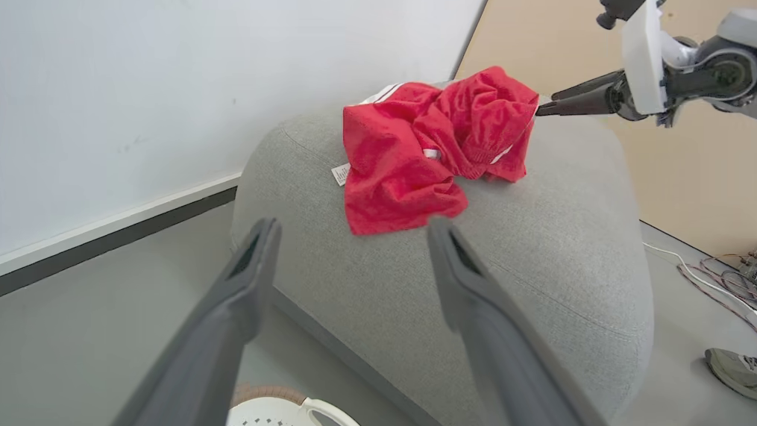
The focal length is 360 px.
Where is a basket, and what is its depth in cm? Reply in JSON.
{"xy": [286, 414], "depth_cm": 39.4}
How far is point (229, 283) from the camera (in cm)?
8.3
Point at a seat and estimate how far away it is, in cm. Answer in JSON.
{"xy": [539, 249], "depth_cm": 40.0}
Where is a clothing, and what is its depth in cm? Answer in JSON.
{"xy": [435, 146], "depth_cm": 40.8}
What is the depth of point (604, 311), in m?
0.366
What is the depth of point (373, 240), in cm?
43.1
